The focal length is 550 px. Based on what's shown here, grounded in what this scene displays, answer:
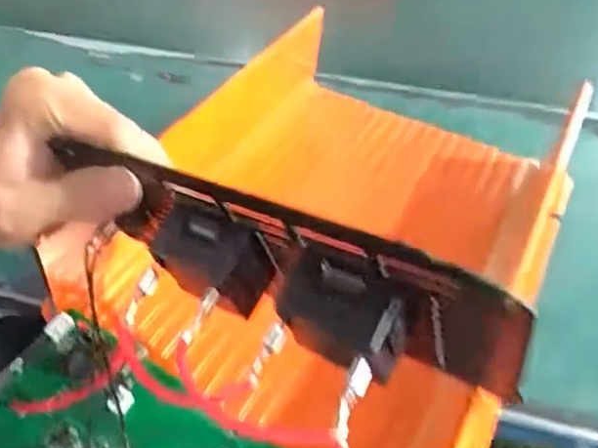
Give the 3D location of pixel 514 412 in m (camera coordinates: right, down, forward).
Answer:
(0.101, 0.091, 0.291)

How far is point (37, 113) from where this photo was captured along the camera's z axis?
8.07 inches

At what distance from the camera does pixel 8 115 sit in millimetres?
212

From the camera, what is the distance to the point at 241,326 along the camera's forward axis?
216 millimetres

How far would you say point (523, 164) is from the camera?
16.37 inches

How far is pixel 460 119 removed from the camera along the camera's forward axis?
1.587 ft

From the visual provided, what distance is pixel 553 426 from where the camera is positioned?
0.29 metres

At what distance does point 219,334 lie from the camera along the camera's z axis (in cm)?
21.8

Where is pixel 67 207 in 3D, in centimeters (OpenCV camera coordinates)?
(-8.9, -0.6, 20.2)

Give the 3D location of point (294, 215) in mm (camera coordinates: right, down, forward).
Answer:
(-2, -3, 161)

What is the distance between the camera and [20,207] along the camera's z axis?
0.20 metres

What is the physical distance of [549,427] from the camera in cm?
28.8
